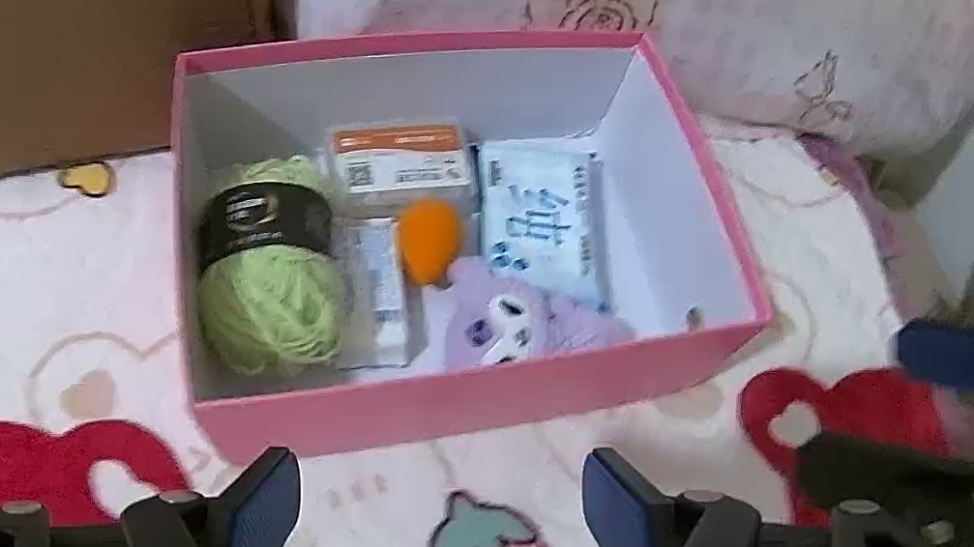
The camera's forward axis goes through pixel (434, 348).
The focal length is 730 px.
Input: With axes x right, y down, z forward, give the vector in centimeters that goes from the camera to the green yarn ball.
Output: (-7.9, -1.2, 35.2)
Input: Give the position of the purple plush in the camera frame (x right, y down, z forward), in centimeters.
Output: (4.8, 0.1, 41.4)
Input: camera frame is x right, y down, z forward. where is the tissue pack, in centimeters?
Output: (7.3, -6.6, 45.8)
